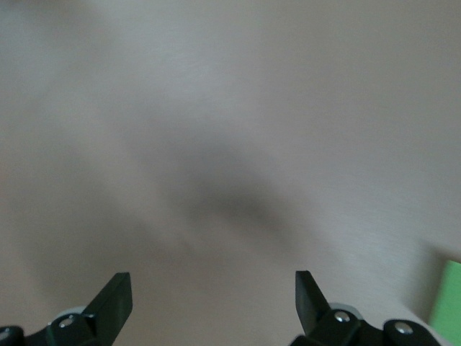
how far do the fingers have to go forward to get to the green block
Options: 2 in | 1 in
Answer:
2 in
lateral offset of the green block from the gripper fingers?
Options: 7 in to the left | 7 in to the right
Answer:
7 in to the right
